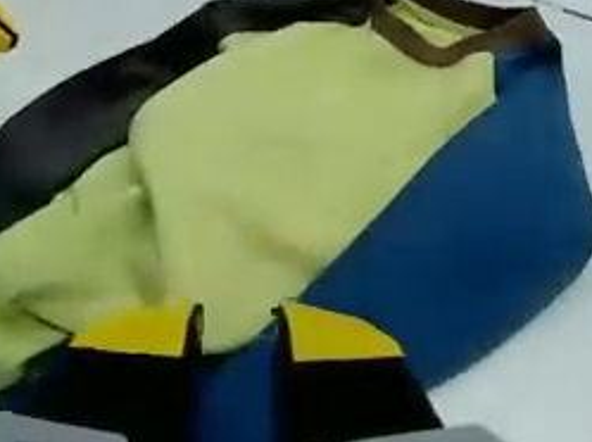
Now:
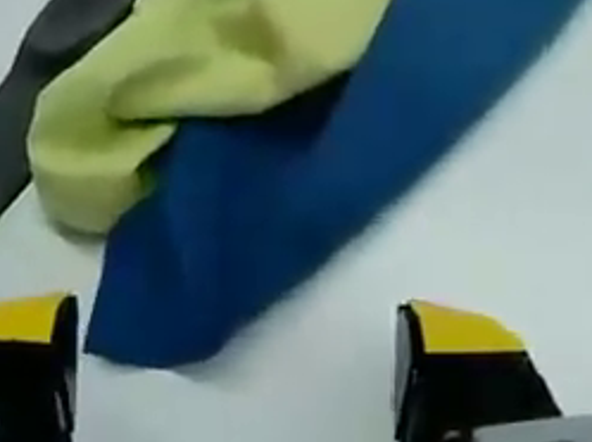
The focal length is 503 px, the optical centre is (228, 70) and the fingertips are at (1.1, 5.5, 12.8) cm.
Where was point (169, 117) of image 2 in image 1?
[62, 327]
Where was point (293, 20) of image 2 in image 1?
[190, 294]
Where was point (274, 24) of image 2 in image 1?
[169, 296]
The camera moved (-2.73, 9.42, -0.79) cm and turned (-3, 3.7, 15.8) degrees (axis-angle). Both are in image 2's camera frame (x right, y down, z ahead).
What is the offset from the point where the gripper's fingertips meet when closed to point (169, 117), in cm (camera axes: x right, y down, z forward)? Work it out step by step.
In image 1: (62, 327)
Lens distortion: too large to triangulate
Estimated depth ≈ 19.1 cm
Right of the camera = (x - centre x) * depth / focal length = (169 - 228) * 19.1 / 503 = -2.2 cm
Down from the camera = (y - centre y) * depth / focal length = (117 - 70) * 19.1 / 503 = 1.8 cm
Offset = (right, down, depth) - fingertips = (-2.2, 1.8, 19.1) - (1.1, 5.5, 12.8) = (-3.3, -3.7, 6.3) cm
Would closing now pinch that exact spot? no
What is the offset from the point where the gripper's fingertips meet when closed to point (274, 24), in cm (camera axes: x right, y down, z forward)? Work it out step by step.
In image 1: (169, 296)
Lens distortion: noticeable, but triangulation still works here
With the camera's turn undone = (169, 296) rotated by (3, -3.7, -15.8) degrees = (197, 278)
Shift in y = 278 - 24 = 254 px
Pixels from centre = 278 - 70 = 208 px
Depth = (focal length * move down - pixels from centre * move ahead) / shift = (503 * 9.42 - 208 * (-0.79)) / 254 = (4738.26 - (-164.32)) / 254 = 4902.58 / 254 = 19.3 cm
Right of the camera = (x - centre x) * depth / focal length = (274 - 228) * 19.3 / 503 = 1.8 cm
Down from the camera = (y - centre y) * depth / focal length = (24 - 70) * 19.3 / 503 = -1.8 cm
Offset = (right, down, depth) - fingertips = (1.8, -1.8, 19.3) - (1.1, 5.5, 12.8) = (0.7, -7.3, 6.5) cm
Would closing now pinch that exact spot? no
